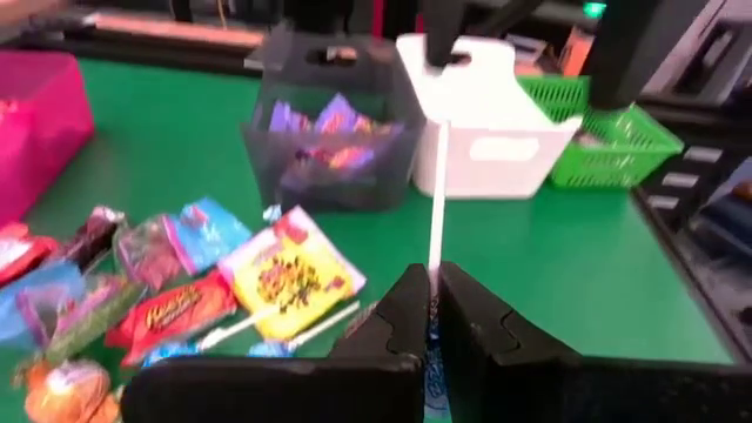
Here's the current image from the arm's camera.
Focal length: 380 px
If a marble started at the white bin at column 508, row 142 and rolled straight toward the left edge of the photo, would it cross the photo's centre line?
yes
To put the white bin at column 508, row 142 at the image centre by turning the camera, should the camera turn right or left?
right
